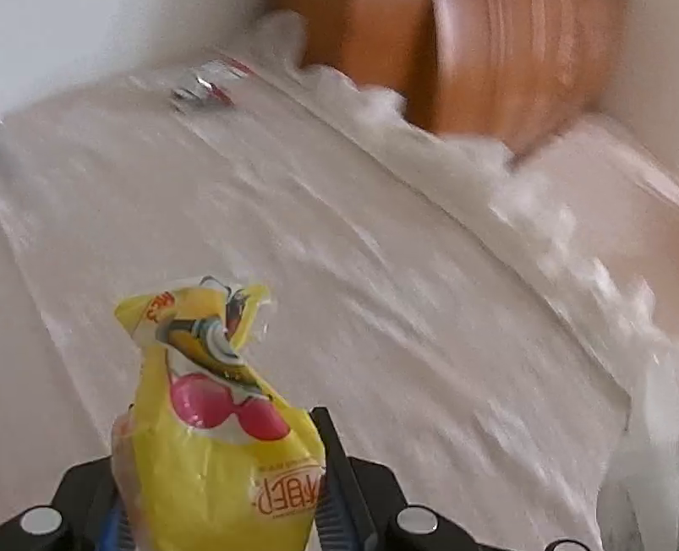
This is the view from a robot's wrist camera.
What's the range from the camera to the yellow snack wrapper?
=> 7.7 cm.
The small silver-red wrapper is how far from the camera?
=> 41.4 cm.
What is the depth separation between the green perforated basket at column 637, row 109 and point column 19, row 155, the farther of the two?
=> No green perforated basket in view.
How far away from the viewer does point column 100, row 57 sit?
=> 39.2 cm.
